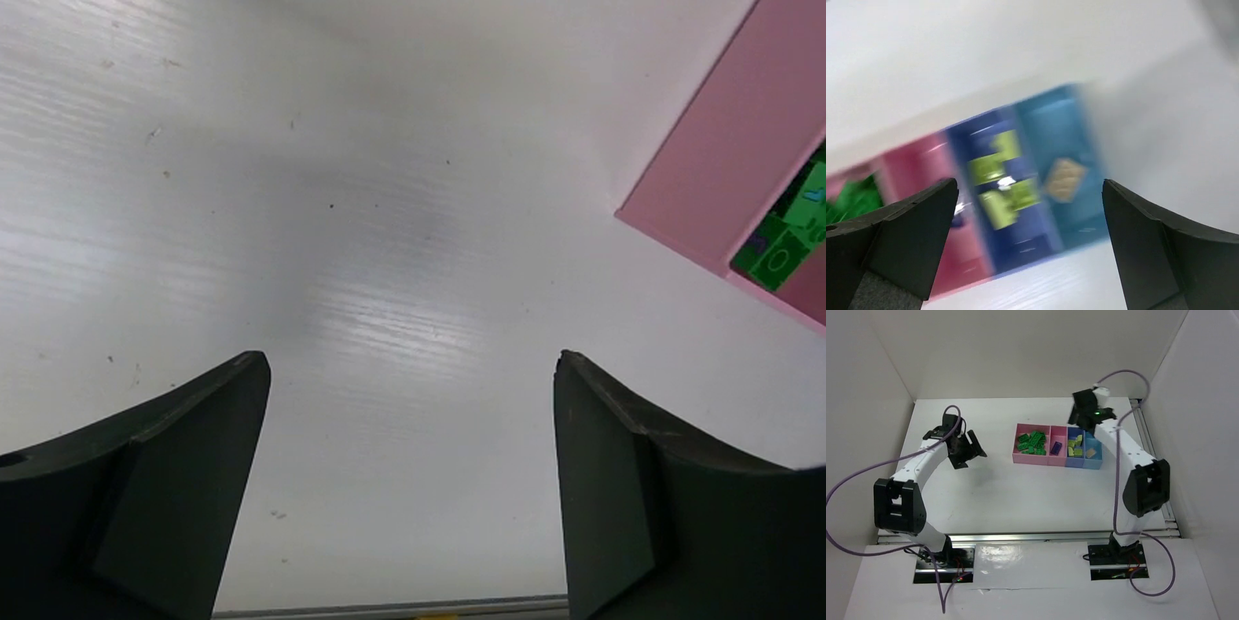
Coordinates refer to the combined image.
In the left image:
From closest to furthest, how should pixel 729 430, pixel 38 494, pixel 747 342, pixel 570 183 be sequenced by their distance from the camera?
pixel 38 494
pixel 570 183
pixel 747 342
pixel 729 430

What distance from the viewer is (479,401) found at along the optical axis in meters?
0.312

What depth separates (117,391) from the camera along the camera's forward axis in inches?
9.36

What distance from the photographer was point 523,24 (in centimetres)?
21.8

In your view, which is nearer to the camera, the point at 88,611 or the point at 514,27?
the point at 88,611

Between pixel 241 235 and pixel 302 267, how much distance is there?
0.098ft

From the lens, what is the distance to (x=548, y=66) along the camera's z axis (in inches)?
9.03

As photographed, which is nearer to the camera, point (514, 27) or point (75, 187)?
point (75, 187)

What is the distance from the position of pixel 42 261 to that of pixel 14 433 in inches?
3.31

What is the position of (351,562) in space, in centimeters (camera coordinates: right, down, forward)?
(-4.0, 16.2, 34.4)

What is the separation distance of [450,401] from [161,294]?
0.525 ft

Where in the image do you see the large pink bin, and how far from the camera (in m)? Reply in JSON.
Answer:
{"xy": [716, 152], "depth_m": 0.238}

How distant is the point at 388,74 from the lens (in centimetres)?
21.0

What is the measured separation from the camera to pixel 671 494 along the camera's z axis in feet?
0.238

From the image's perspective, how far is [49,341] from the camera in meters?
0.218

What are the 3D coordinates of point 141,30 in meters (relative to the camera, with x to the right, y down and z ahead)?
(-0.091, -0.094, 0.179)

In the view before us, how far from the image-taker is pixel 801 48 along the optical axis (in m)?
0.221

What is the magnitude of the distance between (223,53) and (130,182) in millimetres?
58
